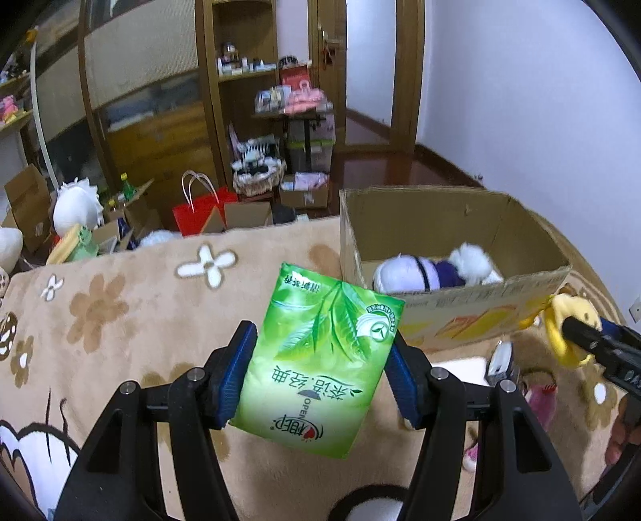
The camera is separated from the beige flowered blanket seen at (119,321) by 26 cm.
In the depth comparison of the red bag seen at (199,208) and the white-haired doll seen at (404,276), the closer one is the white-haired doll.
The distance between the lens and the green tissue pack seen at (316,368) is 8 cm.
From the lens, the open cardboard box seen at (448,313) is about 17 cm away.
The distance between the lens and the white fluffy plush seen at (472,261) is 25 cm.
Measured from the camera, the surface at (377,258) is 32 cm away.
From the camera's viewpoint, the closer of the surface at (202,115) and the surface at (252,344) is the surface at (252,344).
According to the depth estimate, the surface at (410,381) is 7 cm from the camera.
